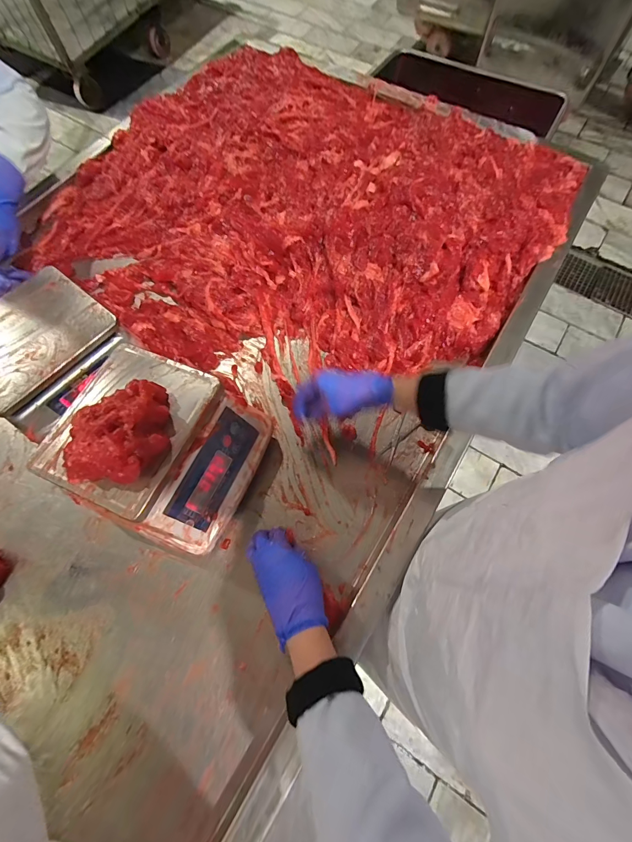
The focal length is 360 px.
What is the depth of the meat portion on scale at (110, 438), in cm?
43.2
